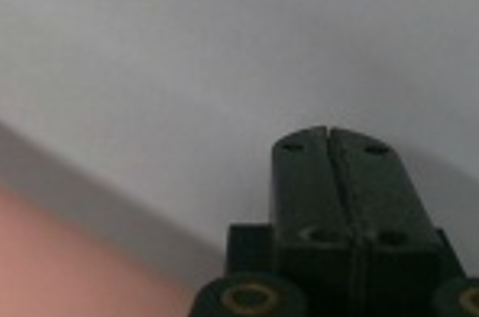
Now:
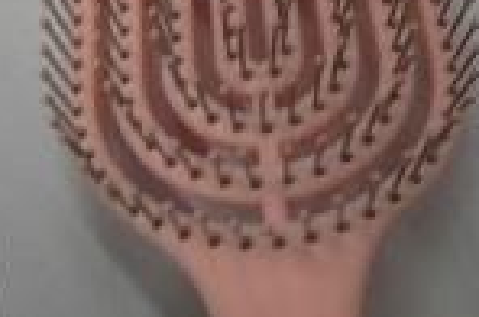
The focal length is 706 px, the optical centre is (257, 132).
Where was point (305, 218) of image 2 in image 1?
moved
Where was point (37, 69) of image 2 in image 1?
out of view
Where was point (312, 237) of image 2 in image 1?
moved
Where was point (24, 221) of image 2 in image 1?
out of view
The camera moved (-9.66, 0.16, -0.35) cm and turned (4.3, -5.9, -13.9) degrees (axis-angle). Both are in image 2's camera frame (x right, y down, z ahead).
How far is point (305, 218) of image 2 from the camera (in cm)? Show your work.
In image 1: it moved, so can't triangulate
Estimated depth ≈ 10.4 cm
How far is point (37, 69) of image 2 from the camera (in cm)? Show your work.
In image 1: out of view, so can't triangulate
Estimated depth ≈ 13.7 cm
